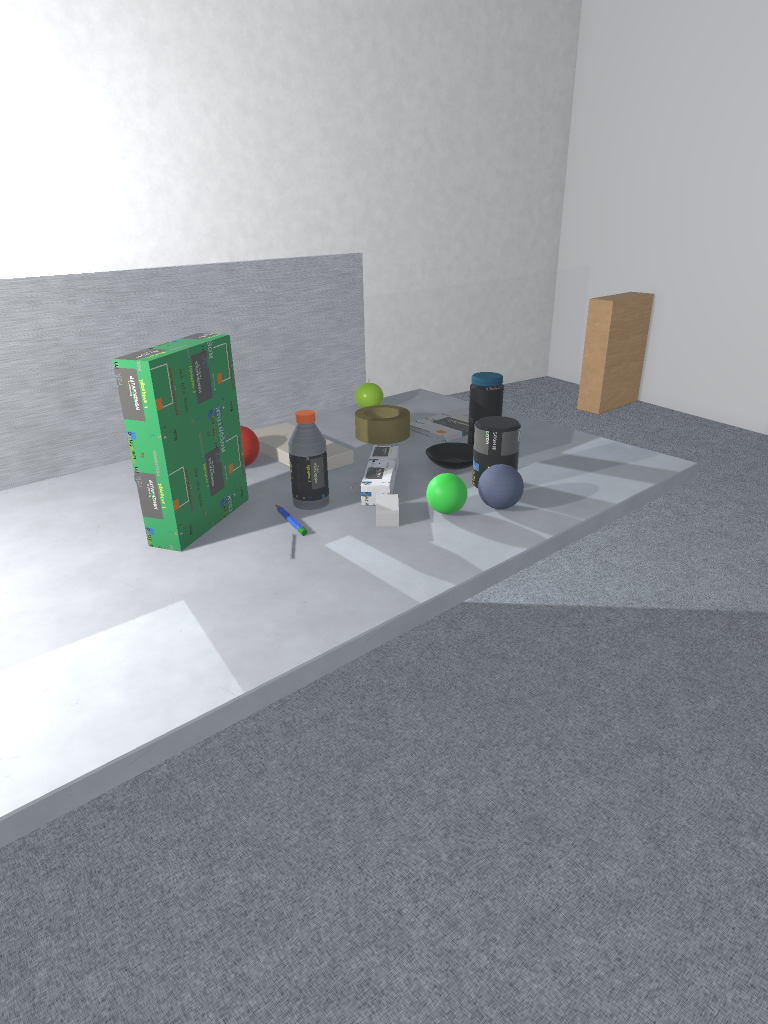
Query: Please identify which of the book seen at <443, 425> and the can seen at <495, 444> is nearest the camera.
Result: The can.
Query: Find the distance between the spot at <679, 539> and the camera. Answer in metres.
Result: About 2.536 metres.
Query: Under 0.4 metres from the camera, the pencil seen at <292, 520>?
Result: Nope.
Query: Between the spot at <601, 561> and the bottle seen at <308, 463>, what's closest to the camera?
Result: The bottle seen at <308, 463>.
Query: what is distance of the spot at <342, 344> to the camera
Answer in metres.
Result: About 1.762 metres.
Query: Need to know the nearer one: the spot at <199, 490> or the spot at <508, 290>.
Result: The spot at <199, 490>.
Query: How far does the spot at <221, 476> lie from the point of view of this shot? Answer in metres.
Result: About 0.969 metres.
